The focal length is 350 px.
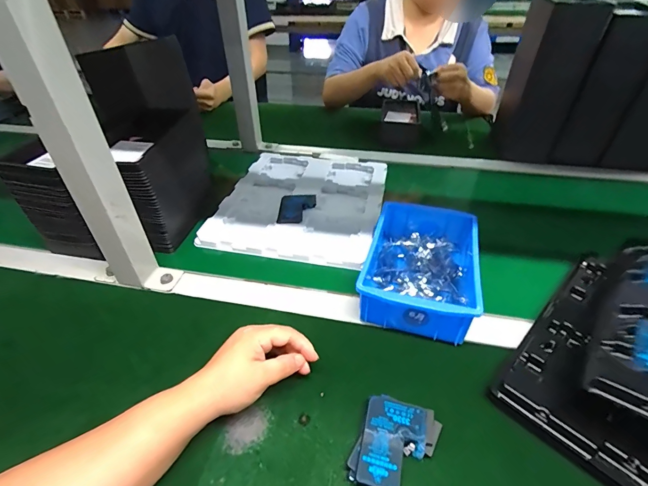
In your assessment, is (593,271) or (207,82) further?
(207,82)

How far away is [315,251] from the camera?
0.53m

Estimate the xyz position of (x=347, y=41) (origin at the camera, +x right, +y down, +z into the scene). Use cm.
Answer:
(6.8, -59.1, 101.4)

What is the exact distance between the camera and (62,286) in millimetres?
485

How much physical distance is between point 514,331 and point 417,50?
3.057 feet

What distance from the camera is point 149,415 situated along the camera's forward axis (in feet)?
0.95

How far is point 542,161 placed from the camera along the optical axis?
78.3cm

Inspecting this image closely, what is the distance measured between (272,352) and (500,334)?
28.2 centimetres

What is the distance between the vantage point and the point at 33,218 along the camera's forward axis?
0.49m

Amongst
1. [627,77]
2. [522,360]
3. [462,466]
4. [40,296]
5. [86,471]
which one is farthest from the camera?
[627,77]

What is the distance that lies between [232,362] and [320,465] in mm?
118

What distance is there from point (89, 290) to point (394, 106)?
2.611 ft

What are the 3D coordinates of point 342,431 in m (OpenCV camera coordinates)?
(0.017, 0.178, 0.332)

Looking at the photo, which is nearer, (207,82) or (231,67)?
(231,67)

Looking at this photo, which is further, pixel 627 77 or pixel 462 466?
pixel 627 77

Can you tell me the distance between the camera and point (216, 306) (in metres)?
0.45

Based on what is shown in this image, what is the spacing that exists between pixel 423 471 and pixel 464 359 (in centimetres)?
12.9

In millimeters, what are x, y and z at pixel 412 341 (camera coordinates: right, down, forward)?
(102, 114, 408)

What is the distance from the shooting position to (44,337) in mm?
416

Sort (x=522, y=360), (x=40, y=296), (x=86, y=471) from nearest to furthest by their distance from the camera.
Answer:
(x=86, y=471)
(x=522, y=360)
(x=40, y=296)

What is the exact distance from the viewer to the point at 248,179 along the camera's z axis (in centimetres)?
69.2

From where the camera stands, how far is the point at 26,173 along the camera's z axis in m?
0.43

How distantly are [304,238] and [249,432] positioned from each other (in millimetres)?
292
